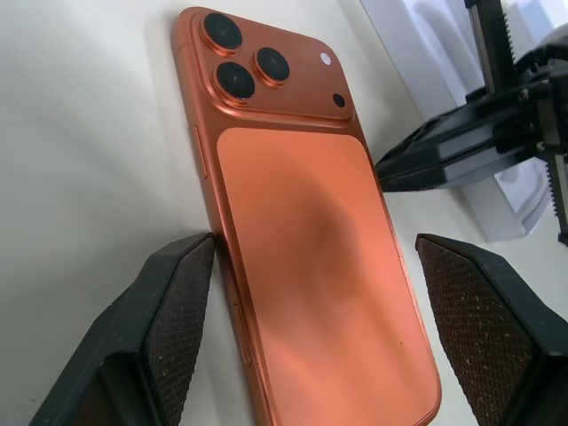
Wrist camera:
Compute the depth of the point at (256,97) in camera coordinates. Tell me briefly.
11.5 cm.
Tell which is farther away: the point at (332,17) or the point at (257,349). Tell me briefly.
The point at (332,17) is farther.
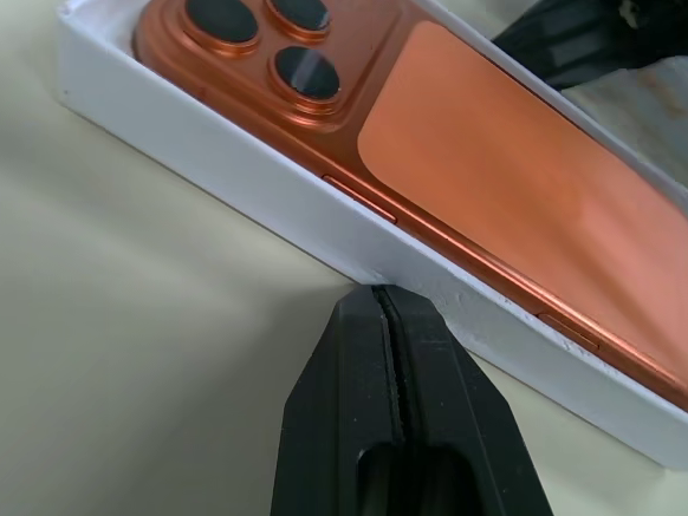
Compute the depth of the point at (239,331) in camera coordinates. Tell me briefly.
8.6 cm.
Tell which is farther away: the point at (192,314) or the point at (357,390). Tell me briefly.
The point at (192,314) is farther.
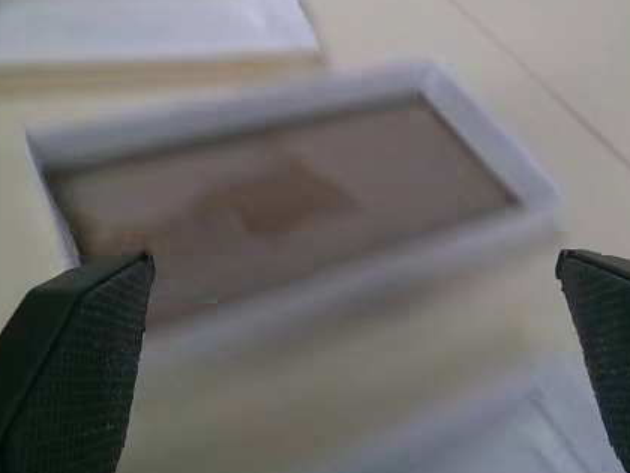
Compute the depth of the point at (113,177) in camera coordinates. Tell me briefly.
20.4 cm.
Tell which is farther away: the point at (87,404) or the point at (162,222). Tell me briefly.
The point at (162,222) is farther.
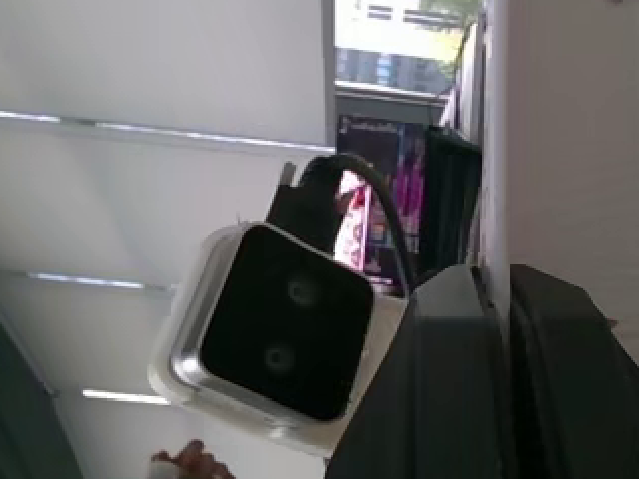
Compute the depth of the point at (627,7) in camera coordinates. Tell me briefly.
11.7 cm.
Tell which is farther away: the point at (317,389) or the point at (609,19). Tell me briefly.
The point at (317,389) is farther.
